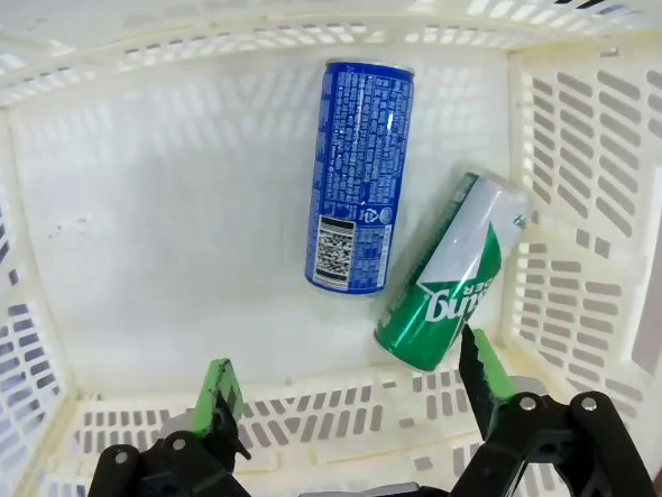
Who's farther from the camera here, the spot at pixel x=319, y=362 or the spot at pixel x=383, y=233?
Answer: spot at pixel x=319, y=362
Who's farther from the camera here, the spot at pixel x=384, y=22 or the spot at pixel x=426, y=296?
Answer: spot at pixel x=426, y=296
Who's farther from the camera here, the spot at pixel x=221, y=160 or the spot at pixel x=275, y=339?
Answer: spot at pixel x=275, y=339
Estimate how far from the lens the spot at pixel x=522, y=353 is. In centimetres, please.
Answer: 28.4
